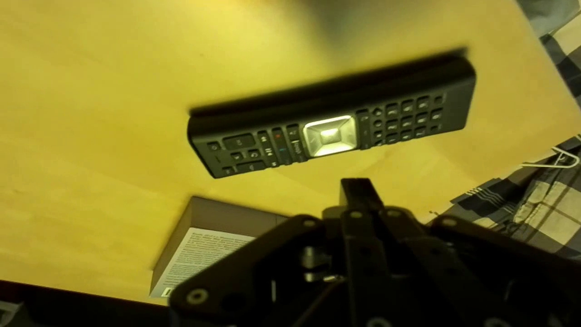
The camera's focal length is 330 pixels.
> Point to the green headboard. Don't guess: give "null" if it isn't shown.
null
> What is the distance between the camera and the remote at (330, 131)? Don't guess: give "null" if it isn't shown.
8.8 inches
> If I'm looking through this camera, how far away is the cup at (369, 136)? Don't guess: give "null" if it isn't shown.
null
